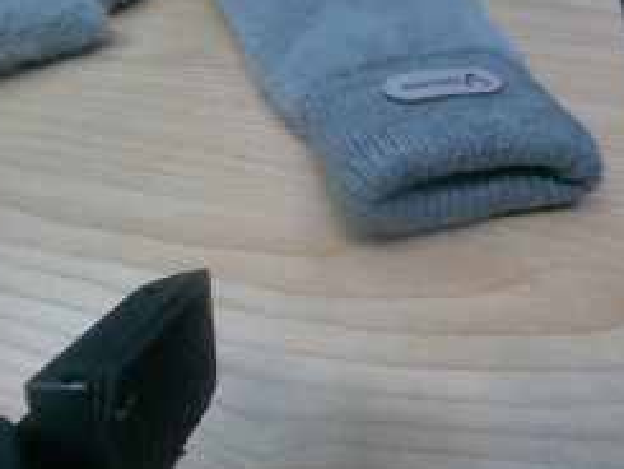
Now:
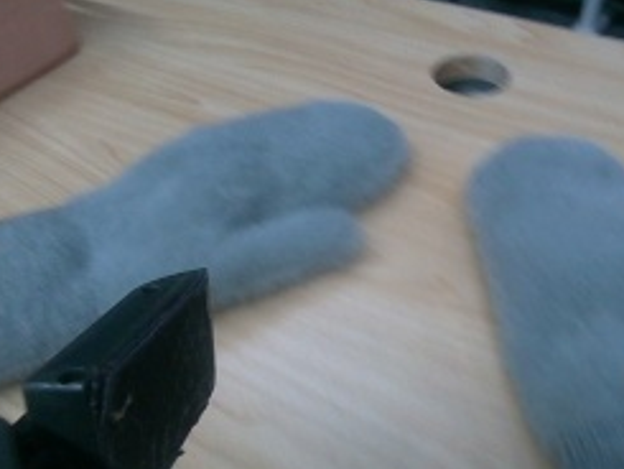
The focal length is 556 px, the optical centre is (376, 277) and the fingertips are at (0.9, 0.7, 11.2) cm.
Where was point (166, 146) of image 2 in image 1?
out of view
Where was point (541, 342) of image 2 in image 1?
[279, 42]
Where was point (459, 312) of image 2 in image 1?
[215, 68]
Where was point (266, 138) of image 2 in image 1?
out of view
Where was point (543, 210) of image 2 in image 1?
out of view
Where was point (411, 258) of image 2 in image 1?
[165, 41]
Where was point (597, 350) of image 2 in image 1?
[329, 28]
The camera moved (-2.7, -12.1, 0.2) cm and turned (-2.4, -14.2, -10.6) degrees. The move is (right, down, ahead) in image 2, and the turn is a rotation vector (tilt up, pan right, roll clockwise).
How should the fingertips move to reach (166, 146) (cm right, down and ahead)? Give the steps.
Same point in image 1: out of view, so can't triangulate
Depth by eye ~ 27.2 cm
Right of the camera = (x - centre x) * depth / focal length = (166 - 376) * 27.2 / 556 = -10.3 cm
Down from the camera = (y - centre y) * depth / focal length = (146 - 277) * 27.2 / 556 = -6.4 cm
From the fingertips = (right, down, depth) - fingertips = (-10.3, -6.4, 27.2) - (0.9, 0.7, 11.2) = (-11.2, -7.1, 16.0) cm
Would the fingertips close on that exact spot? no
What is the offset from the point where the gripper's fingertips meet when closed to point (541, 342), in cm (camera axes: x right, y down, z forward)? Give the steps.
Same point in image 1: (279, 42)
Lens distortion: small
With the camera's turn undone = (279, 42) rotated by (2.4, 14.2, 10.6) degrees = (464, 13)
Parallax in y = 13 - 342 = -329 px
Pixels from centre = 13 - 277 = -264 px
Depth = (focal length * move down - pixels from centre * move ahead) / parallax = (556 * (-12.1) - (-264) * 0.2) / (-329) = (-6727.6 - (-52.8)) / (-329) = -6674.8 / (-329) = 20.3 cm
Right of the camera = (x - centre x) * depth / focal length = (541 - 376) * 20.3 / 556 = 6.0 cm
Down from the camera = (y - centre y) * depth / focal length = (342 - 277) * 20.3 / 556 = 2.4 cm
From the fingertips = (right, down, depth) - fingertips = (6.0, 2.4, 20.3) - (0.9, 0.7, 11.2) = (5.1, 1.7, 9.1) cm
Would the fingertips close on that exact spot? no
